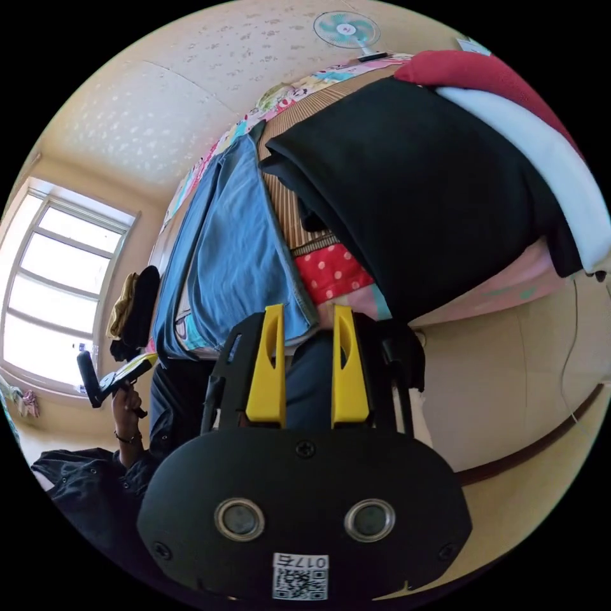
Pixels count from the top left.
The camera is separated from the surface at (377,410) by 6 centimetres.
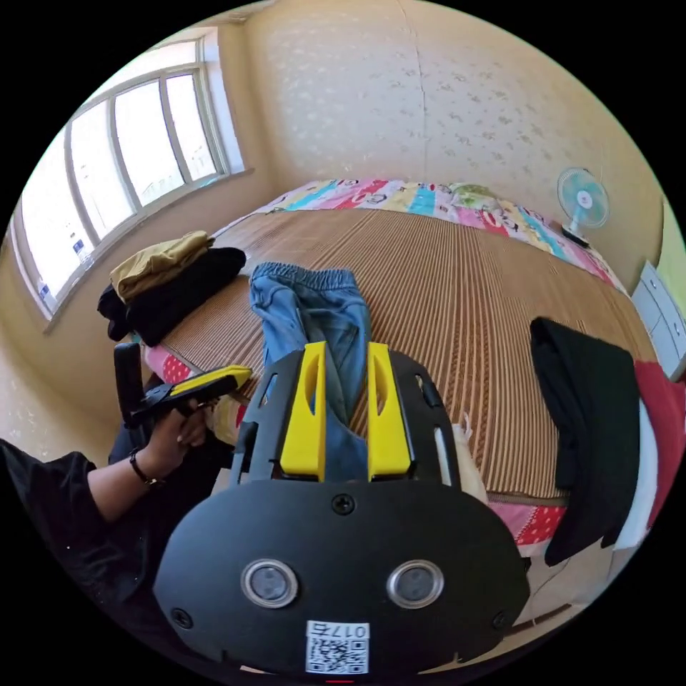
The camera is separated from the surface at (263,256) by 51 centimetres.
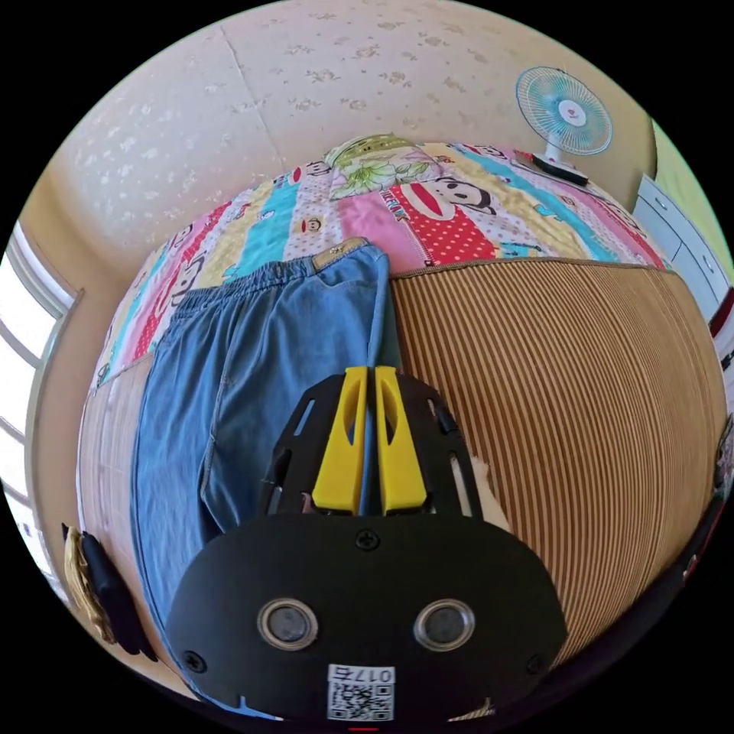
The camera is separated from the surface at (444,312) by 22 centimetres.
